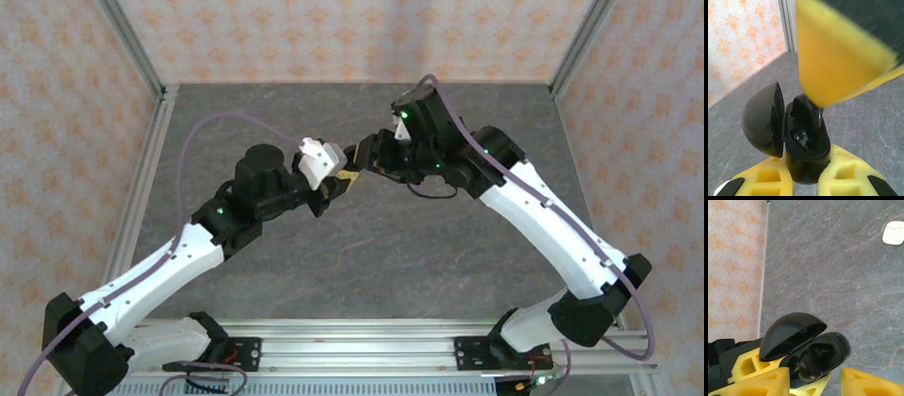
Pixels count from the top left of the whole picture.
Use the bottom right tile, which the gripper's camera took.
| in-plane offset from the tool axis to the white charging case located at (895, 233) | Right 16.2 cm / up 5.2 cm |
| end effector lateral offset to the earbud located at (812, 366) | Left 0.2 cm |
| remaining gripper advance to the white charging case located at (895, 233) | 31.8 cm |
